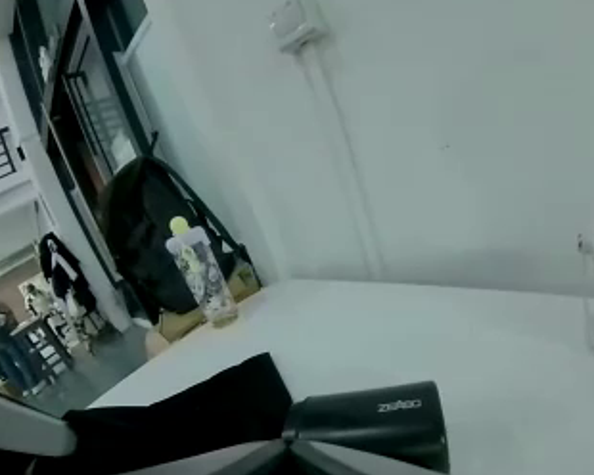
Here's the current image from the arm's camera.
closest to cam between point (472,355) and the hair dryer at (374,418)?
hair dryer at (374,418)

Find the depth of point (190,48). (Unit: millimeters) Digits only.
653

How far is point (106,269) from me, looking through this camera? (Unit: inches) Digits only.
125.5

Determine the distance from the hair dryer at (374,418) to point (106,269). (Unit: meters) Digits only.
3.868

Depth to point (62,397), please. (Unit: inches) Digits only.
79.8

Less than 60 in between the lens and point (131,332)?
no

